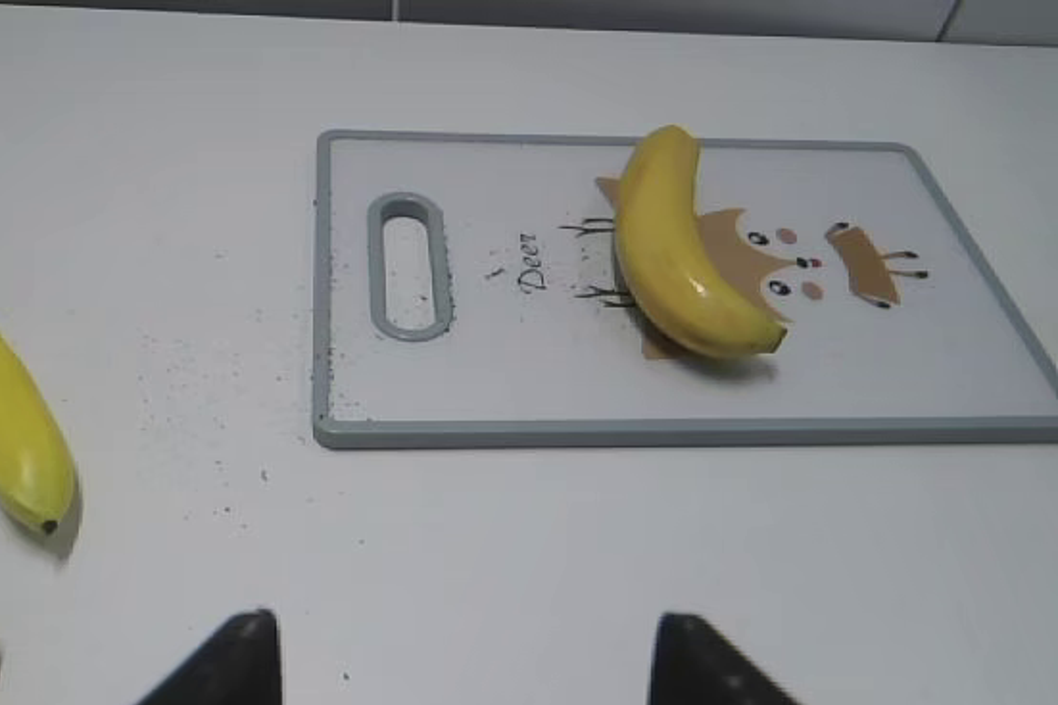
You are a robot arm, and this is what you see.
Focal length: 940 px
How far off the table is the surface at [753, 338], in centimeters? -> Its height is 3.2 cm.
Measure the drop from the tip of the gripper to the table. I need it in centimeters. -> The tips are 21.4 cm up.
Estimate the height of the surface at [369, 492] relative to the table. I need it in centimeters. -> Its height is 0.0 cm.
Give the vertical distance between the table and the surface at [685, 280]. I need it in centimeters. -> Its height is 4.2 cm.
